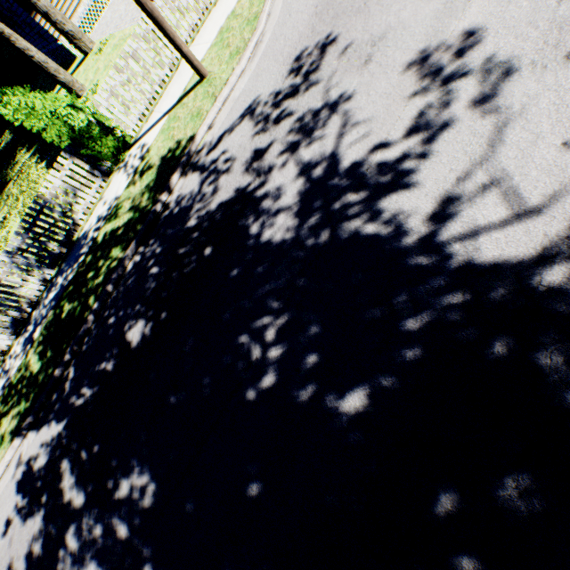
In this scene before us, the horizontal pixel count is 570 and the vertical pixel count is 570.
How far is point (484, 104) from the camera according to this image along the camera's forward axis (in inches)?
128

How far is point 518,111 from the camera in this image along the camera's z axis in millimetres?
3029

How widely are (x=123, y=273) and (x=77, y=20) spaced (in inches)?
861

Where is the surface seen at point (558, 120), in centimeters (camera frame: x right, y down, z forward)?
(270, -162, 280)

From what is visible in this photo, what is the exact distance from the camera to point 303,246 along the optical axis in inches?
157

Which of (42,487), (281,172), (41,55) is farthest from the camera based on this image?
(41,55)

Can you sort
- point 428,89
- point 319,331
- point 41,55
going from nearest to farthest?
point 319,331
point 428,89
point 41,55

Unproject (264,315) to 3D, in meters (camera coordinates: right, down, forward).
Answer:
(-0.28, 0.43, 3.97)

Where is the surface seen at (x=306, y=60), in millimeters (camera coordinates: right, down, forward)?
(407, -4198, 5320)

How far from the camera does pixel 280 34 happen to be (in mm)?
6086

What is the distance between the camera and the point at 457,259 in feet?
9.51

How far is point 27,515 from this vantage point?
5531mm

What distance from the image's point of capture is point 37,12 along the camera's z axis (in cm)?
1504

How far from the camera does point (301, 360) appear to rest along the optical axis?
3465 millimetres

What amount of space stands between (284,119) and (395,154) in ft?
7.93

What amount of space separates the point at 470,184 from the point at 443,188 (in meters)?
0.25

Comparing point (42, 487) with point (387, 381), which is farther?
point (42, 487)

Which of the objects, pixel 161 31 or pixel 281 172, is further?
pixel 161 31

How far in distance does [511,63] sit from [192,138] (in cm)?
578

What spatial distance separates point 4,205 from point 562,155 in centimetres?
2332

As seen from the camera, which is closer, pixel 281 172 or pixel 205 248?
pixel 281 172

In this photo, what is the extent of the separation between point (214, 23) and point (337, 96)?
6.17 meters

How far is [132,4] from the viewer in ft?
49.2
